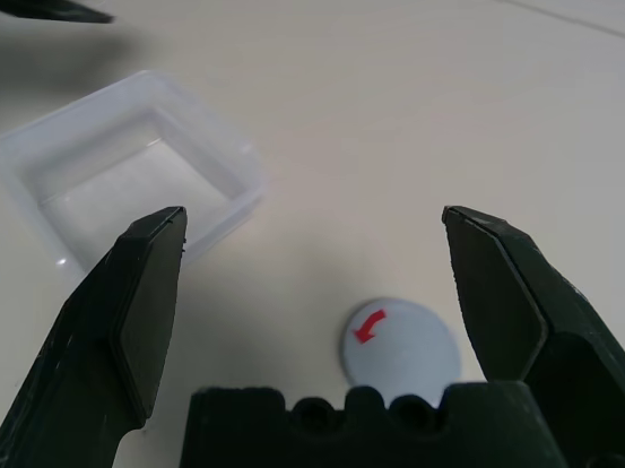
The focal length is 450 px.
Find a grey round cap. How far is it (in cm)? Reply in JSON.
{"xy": [399, 343], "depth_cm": 18.9}
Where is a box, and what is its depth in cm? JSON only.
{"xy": [133, 167], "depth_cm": 27.9}
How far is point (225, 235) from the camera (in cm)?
23.7
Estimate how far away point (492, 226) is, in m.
0.101
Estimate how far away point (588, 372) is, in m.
0.070
